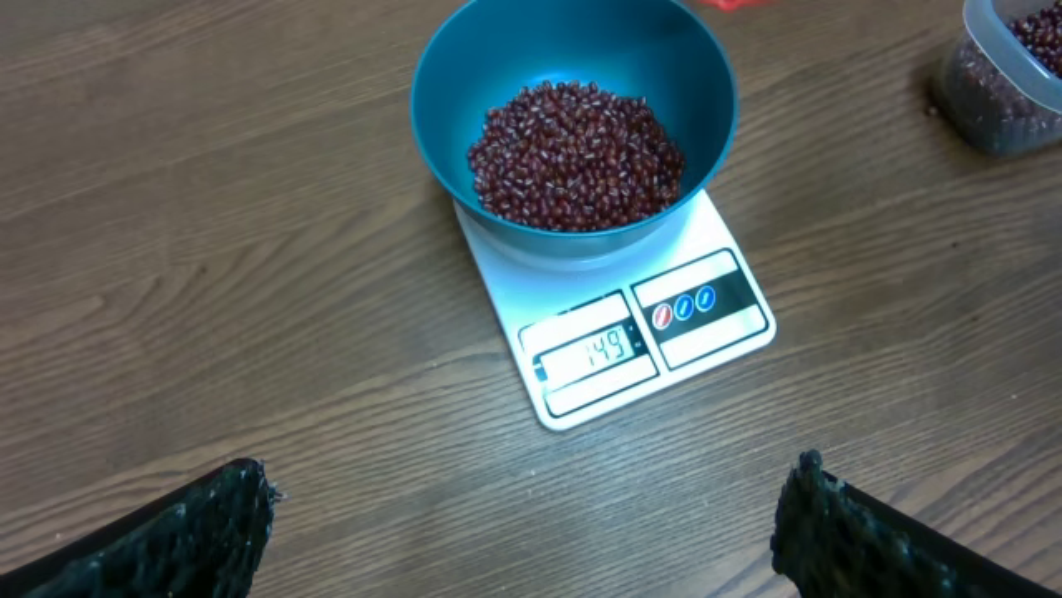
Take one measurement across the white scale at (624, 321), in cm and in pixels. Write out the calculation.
Real size ~ 15.2 cm
Edge pixels: (499, 322), (727, 229)
Size in the image = sqrt((727 - 499)**2 + (322 - 229)**2) = 246 px
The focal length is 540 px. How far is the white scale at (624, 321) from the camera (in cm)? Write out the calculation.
Distance from the camera = focal length * real size / size in the image = 540 * 15.2 / 246 = 33.4 cm
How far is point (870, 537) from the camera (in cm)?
7.4
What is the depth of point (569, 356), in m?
0.315
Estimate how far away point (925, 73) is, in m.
0.400
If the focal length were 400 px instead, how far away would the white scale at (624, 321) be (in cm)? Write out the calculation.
Distance from the camera = focal length * real size / size in the image = 400 * 15.2 / 246 = 24.7 cm
